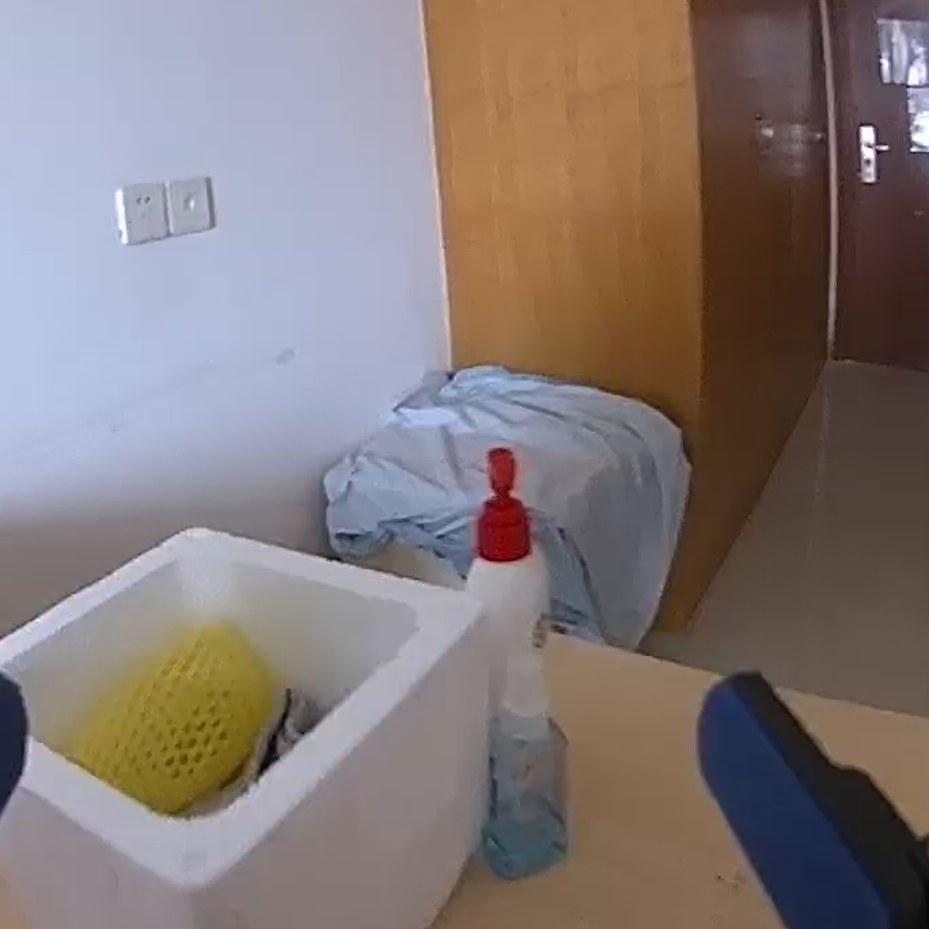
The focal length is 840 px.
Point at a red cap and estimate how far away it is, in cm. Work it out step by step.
Pixel: (505, 530)
Endpoints: (503, 448), (503, 561)
Apparent size = 561 − 448 = 113 px
True size ≈ 5.4 cm
Distance = focal length × true size / apparent size = 840 × 5.4 / 113 = 40.1 cm
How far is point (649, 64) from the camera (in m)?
1.39
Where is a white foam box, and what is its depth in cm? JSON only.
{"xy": [249, 928], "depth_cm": 22.4}
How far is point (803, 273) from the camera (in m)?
2.60
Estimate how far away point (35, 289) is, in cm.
105.8
